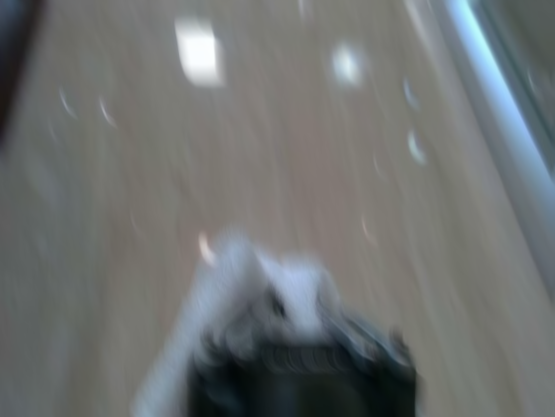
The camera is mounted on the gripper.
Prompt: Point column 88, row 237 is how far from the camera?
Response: approximately 24.6 cm

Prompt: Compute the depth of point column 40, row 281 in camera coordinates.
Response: approximately 22.9 cm

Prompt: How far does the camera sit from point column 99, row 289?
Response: approximately 23.4 cm

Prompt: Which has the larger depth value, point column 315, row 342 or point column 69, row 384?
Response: point column 69, row 384

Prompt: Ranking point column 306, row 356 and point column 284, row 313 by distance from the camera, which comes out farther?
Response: point column 284, row 313

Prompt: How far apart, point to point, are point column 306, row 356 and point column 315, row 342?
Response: approximately 1.3 cm

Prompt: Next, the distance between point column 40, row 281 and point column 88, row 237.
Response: approximately 4.2 cm

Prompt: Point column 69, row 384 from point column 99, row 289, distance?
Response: approximately 5.5 cm

